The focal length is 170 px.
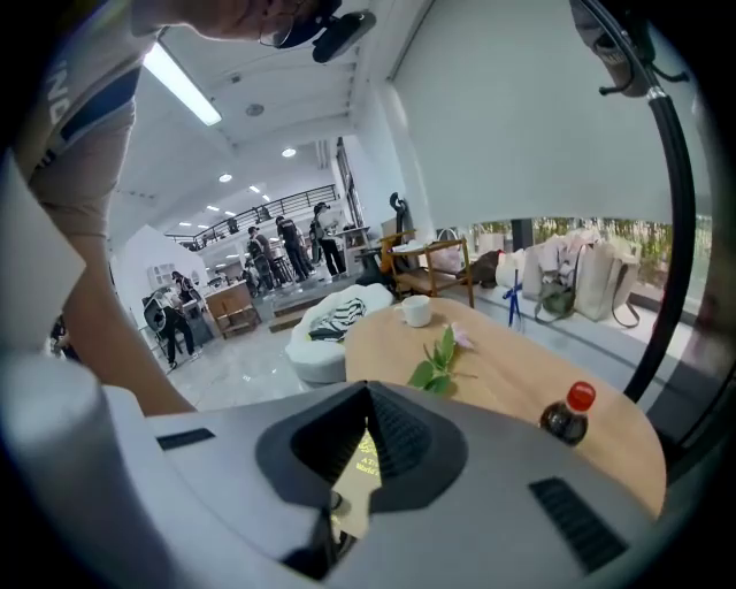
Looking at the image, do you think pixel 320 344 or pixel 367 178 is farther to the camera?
pixel 367 178

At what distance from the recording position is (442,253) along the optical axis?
4.685 feet

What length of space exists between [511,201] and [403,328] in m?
0.962

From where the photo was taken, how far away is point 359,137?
86.56 inches

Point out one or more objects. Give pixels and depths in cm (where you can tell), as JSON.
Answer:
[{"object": "white cup", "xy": [416, 312], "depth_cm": 57.5}, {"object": "book", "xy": [366, 457]}]

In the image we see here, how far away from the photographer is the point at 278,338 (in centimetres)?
193.3

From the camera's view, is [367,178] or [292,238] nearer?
[367,178]

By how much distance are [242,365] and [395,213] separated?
8.079ft

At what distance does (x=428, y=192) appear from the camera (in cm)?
151.9

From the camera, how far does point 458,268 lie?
4.236 ft

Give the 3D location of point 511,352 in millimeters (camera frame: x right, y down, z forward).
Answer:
(343, 142, 346)

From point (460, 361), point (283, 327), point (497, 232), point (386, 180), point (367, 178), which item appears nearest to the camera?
point (460, 361)

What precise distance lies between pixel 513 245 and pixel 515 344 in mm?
842

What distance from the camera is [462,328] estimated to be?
1.668 ft

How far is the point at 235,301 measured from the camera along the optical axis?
7.362 feet

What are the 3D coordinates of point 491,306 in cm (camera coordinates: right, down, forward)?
(73.7, 7.1, 93.9)

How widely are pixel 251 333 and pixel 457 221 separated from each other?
303.1 centimetres

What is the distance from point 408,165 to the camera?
1467 mm
